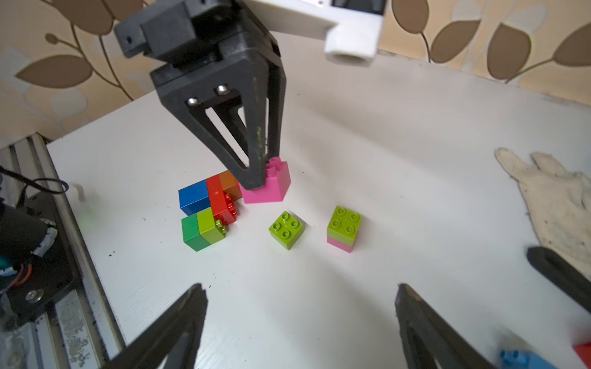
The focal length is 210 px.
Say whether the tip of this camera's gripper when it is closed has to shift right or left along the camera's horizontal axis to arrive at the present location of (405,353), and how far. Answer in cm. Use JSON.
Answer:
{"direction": "right", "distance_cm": 4.4}

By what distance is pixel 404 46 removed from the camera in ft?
1.70

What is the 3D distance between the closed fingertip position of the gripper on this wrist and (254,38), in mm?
138

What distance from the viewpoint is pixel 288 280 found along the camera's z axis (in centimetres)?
24.0

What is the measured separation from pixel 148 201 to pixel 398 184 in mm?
382

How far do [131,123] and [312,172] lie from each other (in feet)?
1.38

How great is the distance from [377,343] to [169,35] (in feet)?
0.92

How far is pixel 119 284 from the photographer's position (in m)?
0.25

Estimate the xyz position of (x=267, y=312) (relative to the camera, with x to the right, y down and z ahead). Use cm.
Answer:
(-3.4, 13.2, 22.3)

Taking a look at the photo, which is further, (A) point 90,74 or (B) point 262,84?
(A) point 90,74

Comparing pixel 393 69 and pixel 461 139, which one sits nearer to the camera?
pixel 461 139

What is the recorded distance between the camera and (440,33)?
0.46 metres

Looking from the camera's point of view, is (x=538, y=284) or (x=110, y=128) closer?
(x=538, y=284)

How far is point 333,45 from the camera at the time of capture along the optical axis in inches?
4.74

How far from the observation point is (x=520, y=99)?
398 millimetres

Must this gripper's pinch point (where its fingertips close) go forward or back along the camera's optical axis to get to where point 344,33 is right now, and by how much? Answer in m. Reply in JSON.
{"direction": "forward", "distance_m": 0.022}

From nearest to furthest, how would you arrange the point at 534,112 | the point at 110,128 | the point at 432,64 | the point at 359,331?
the point at 359,331, the point at 534,112, the point at 110,128, the point at 432,64

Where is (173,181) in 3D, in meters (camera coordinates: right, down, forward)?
(-0.207, 0.000, 0.341)

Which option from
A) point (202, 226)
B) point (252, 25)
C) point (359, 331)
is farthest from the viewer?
point (202, 226)

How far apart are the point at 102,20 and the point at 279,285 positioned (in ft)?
2.08

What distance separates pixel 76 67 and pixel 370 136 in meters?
0.64

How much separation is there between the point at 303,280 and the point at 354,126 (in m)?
0.27

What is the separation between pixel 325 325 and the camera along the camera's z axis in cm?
21.3

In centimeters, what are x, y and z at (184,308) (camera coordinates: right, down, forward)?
(-4.6, 4.7, 8.3)

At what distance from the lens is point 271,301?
0.752 ft

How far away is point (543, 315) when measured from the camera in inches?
8.03

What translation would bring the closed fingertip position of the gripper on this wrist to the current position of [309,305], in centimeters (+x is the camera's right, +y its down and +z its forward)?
(1.1, 7.5, 12.9)
